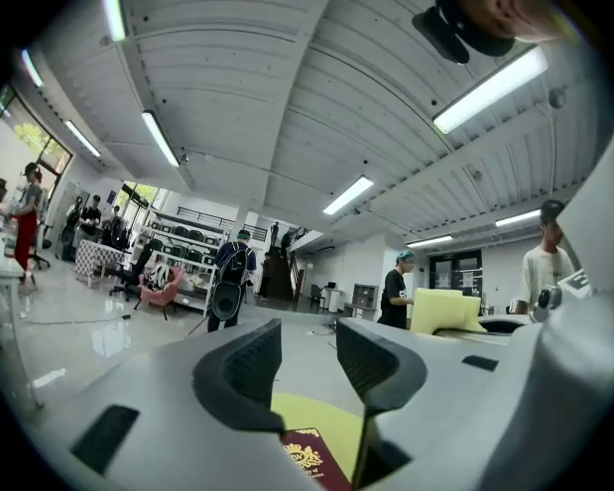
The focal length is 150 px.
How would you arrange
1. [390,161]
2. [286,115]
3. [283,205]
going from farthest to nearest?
[283,205]
[390,161]
[286,115]

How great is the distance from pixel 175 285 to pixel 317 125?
310.8 centimetres

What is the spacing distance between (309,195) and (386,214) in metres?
1.748

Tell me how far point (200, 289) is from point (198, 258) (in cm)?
79.2

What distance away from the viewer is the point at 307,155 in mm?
1966

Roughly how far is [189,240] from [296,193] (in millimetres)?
2389

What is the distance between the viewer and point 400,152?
1.544m

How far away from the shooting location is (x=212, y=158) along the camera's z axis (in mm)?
1859

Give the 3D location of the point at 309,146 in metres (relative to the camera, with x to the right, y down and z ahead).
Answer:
(0.036, -1.335, 1.804)

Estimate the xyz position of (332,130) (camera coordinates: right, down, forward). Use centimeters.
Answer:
(30.0, -136.5, 150.9)

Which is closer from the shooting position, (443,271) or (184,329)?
(184,329)

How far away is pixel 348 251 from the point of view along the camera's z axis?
16.479ft

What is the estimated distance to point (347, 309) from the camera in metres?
3.915

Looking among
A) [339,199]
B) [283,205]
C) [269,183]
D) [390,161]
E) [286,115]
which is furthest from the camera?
[283,205]

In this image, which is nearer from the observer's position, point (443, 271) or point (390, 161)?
point (390, 161)

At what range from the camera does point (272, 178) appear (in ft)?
8.601

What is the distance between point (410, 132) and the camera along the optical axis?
1.239 meters

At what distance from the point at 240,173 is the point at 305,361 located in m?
3.310

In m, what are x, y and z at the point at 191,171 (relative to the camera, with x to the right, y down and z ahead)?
(-2.447, -1.588, 2.553)

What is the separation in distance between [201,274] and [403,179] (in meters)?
4.068

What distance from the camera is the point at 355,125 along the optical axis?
54.22 inches

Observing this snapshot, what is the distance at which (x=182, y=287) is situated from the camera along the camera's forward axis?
2757mm

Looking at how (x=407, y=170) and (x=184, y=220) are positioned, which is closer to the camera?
(x=407, y=170)
